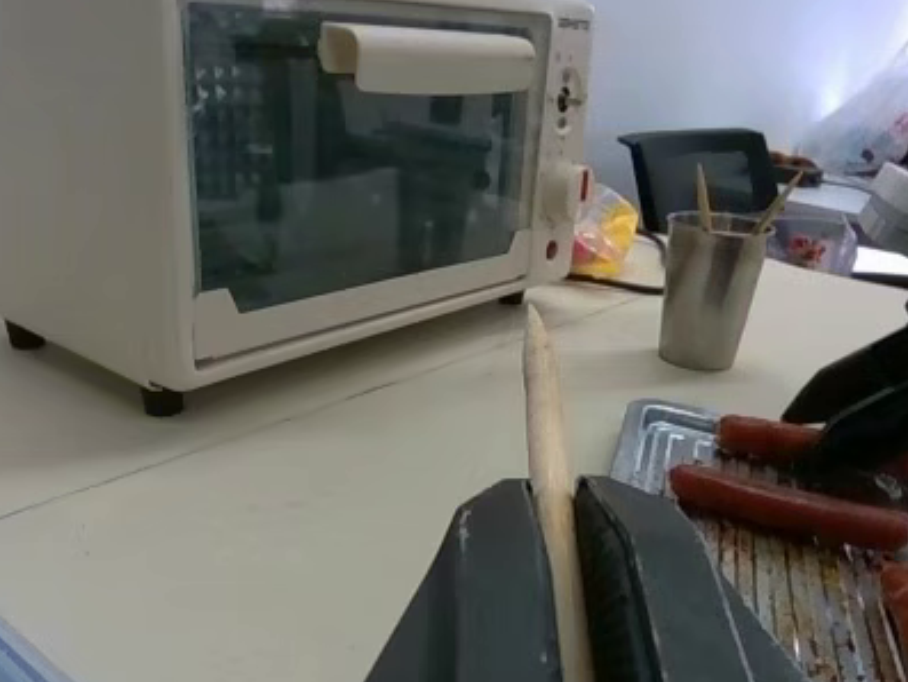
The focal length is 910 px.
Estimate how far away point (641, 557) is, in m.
0.076
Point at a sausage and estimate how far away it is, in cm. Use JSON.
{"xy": [733, 497], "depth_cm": 36.3}
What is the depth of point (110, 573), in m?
0.306
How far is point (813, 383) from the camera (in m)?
0.422
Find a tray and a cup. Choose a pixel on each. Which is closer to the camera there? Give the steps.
Tray: at (815, 593), depth ~ 32.0 cm
Cup: at (712, 266), depth ~ 54.1 cm
Comparison: 32.0 < 54.1
Answer: tray
